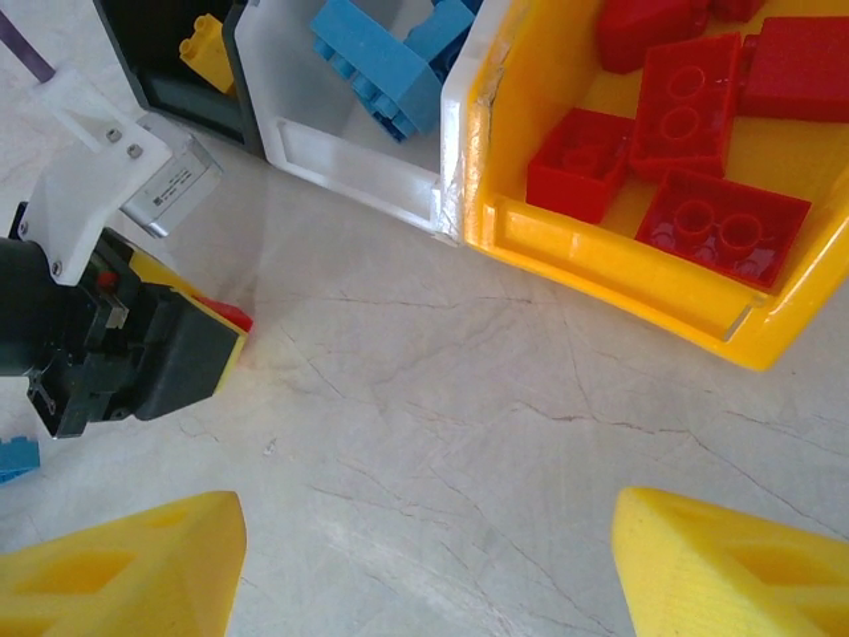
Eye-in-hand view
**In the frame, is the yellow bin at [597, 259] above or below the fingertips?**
above

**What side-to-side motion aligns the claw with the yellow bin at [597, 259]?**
right: 0.062 meters

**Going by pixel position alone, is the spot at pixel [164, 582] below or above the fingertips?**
below

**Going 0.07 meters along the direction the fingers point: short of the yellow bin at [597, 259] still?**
yes

